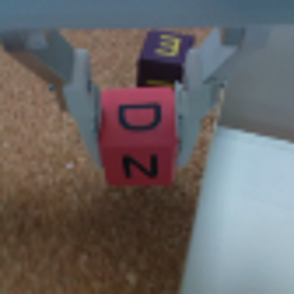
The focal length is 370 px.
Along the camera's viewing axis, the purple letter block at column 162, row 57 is 9.6 inches out.
